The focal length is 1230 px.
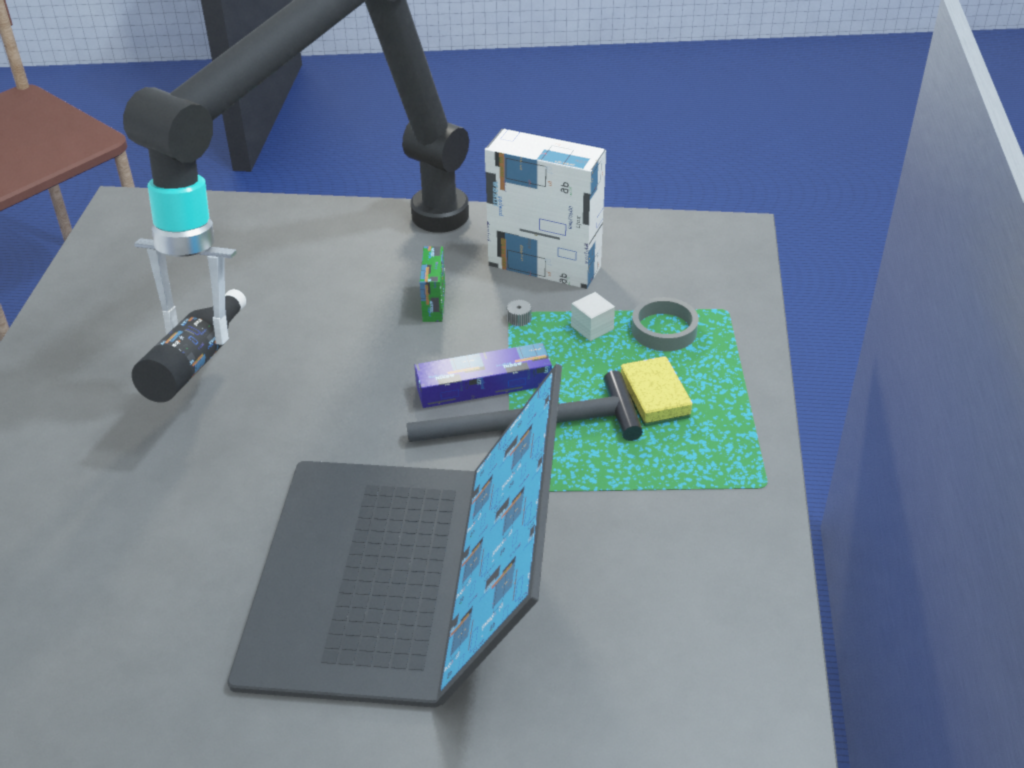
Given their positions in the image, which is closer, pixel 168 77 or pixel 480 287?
pixel 480 287

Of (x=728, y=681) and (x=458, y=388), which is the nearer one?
(x=728, y=681)

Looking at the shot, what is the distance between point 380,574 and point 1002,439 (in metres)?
0.709

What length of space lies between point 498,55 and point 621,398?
264.8 cm

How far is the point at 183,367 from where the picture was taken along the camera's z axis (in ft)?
4.938

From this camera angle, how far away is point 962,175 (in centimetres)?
156.5

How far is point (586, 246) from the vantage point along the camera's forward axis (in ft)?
5.813

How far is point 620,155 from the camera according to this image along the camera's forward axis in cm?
352.7

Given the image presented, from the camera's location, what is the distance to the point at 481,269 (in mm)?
1863

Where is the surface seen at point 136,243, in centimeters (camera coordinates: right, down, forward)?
(-46.9, -17.6, 153.3)

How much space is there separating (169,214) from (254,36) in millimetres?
242

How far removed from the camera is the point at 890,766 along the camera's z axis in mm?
1776

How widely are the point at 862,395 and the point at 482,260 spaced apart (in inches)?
28.32

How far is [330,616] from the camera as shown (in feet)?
4.458

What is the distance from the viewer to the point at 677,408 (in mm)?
1588

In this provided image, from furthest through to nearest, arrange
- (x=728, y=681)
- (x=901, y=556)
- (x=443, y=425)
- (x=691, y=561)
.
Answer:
(x=901, y=556) > (x=443, y=425) > (x=691, y=561) > (x=728, y=681)

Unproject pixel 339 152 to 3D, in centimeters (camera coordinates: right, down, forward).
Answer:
(-50.0, -67.1, 356.0)
